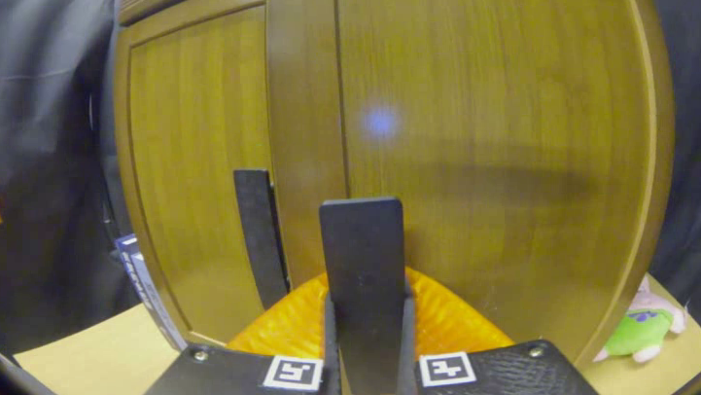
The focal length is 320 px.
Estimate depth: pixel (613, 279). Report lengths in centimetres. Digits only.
16.6
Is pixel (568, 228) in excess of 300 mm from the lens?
Nope.
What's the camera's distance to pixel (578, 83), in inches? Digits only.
5.2
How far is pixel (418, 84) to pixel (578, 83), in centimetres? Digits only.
9.8
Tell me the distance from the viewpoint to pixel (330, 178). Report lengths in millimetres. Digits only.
159
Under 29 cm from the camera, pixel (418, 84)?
Yep.
